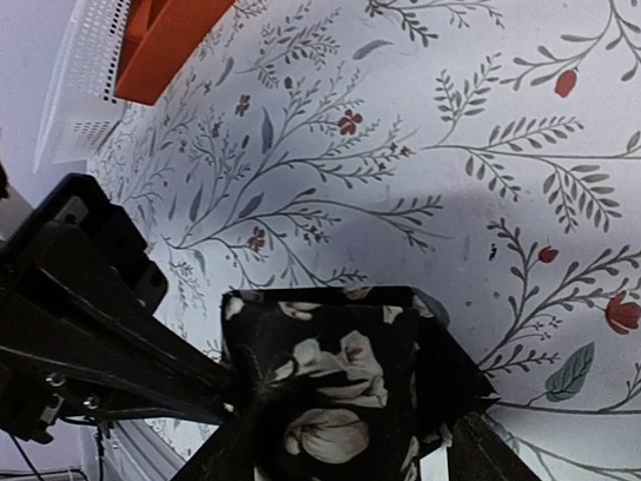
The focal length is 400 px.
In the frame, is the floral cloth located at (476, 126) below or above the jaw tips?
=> above
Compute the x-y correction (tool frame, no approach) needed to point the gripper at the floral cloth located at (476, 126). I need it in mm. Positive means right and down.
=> (+49, -61)
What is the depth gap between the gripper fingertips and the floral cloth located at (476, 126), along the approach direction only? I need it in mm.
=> 85
